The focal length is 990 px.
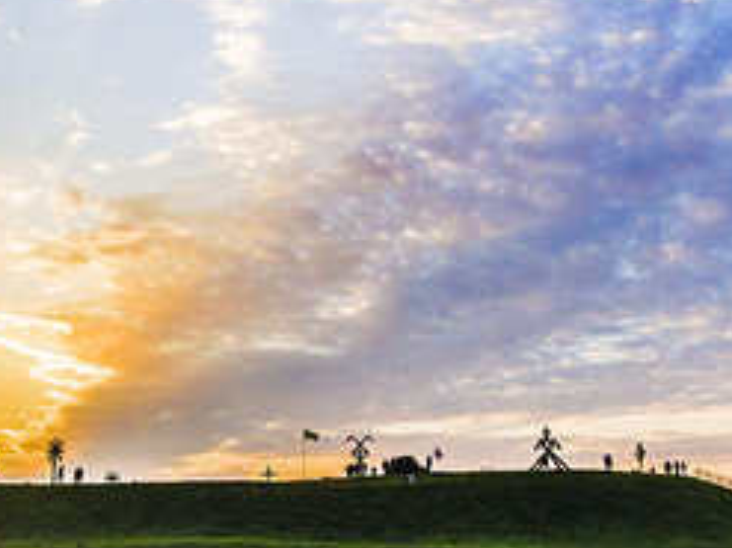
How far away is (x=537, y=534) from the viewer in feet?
228

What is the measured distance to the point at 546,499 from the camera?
7767 cm

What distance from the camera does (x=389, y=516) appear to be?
7395cm

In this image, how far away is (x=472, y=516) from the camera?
241 feet

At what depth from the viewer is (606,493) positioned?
260ft

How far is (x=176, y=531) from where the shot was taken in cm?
6958

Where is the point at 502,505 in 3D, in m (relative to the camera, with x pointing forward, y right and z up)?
(76.32, 9.60, -17.50)

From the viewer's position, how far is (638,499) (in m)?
78.1

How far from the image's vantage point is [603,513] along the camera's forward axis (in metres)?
74.5

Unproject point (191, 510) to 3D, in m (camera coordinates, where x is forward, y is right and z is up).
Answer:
(75.65, -13.80, -18.70)

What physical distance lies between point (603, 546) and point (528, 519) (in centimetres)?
739

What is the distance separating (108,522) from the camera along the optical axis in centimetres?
7248

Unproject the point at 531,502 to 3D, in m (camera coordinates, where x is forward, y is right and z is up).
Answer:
(76.98, 11.83, -17.34)
